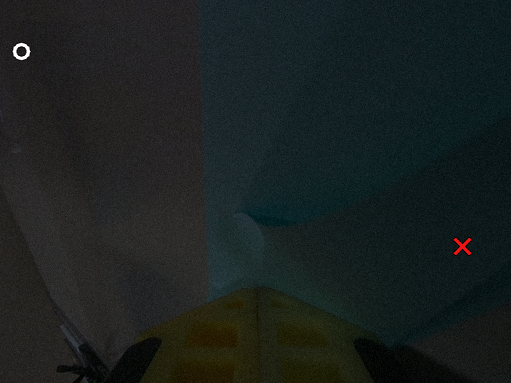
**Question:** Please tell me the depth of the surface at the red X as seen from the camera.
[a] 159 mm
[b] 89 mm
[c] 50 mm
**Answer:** [c]

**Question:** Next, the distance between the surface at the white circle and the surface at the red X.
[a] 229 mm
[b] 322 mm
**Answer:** [a]

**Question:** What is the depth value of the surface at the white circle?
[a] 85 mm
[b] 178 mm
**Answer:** [b]

